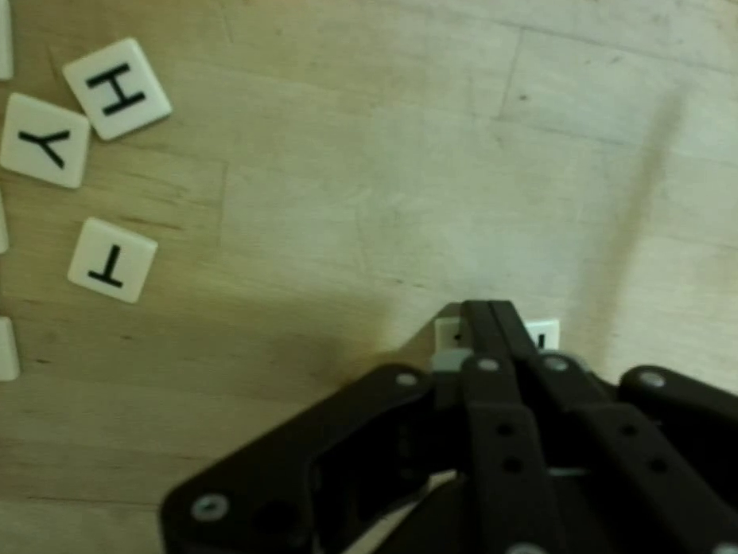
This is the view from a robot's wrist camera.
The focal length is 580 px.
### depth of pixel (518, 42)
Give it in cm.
Its depth is about 14.8 centimetres.

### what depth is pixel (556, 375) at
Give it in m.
0.122 metres or so.

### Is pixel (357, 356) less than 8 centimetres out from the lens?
no

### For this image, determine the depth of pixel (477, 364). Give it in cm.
Somewhere near 12.7 centimetres.

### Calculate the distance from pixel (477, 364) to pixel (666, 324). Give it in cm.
Estimated: 8.7 centimetres.

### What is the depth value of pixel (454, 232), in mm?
The camera is 164 millimetres from pixel (454, 232).

